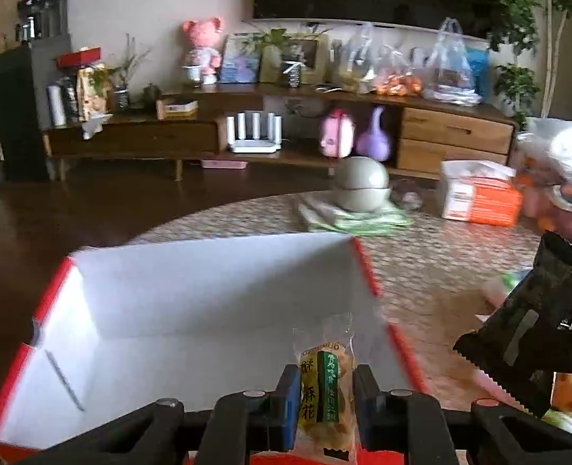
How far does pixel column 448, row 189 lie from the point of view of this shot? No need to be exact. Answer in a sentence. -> Measured from the camera, pixel column 448, row 189 is 61 cm away.
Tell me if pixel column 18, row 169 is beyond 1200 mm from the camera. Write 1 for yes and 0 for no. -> 1
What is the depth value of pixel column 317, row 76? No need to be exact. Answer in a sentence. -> Looking through the camera, pixel column 317, row 76 is about 187 cm away.
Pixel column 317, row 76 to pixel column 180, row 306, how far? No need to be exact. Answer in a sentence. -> Pixel column 180, row 306 lies at a distance from pixel column 317, row 76 of about 173 cm.
